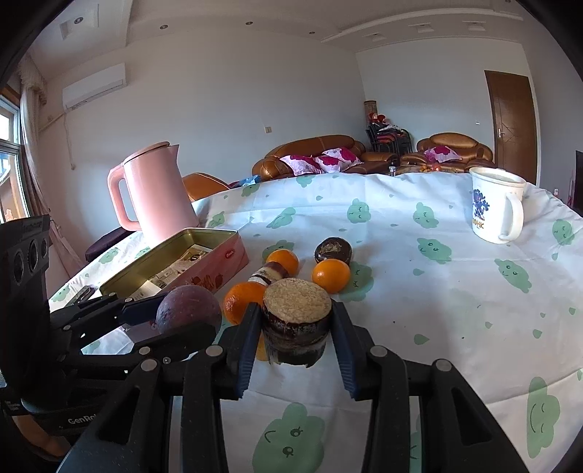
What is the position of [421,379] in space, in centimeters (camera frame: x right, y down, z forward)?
(4.5, 4.6, 6.1)

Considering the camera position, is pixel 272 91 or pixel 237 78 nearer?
pixel 237 78

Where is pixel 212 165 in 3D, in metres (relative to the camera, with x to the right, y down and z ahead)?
(-0.991, -1.037, 2.435)

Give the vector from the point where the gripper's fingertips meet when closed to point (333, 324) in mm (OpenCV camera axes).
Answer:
(18, 0, -24)

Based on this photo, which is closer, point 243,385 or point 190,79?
point 243,385

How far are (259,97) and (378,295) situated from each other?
125.82 inches

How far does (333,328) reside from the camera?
10.5 centimetres

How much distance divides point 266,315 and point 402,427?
83 millimetres

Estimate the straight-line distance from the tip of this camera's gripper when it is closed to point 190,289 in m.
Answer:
0.074

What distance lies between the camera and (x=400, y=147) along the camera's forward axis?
333.7cm

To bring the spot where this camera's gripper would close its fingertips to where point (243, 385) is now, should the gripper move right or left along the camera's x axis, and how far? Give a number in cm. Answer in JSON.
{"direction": "left", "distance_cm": 2.0}

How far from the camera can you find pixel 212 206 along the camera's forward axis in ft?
1.742

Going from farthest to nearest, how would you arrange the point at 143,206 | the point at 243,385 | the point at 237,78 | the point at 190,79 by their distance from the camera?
the point at 237,78, the point at 190,79, the point at 143,206, the point at 243,385

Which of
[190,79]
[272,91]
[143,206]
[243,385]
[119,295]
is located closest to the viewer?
[243,385]

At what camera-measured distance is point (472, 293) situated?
0.556ft

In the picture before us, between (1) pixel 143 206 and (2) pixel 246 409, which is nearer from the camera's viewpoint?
(2) pixel 246 409

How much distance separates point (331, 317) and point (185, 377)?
0.075 metres

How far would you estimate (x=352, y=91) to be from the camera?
11.311 feet

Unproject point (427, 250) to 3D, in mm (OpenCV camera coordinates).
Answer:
(171, -1, 251)

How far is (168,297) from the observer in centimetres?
13.3

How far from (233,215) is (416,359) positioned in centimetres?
45.2

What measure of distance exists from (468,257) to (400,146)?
398.3cm

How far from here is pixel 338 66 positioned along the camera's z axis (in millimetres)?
3086

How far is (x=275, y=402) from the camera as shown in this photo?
0.431 ft

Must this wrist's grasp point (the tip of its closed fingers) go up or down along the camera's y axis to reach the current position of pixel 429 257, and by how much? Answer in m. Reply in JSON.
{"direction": "up", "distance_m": 0.028}

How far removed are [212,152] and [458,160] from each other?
11.054ft

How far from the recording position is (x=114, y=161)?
1687 millimetres
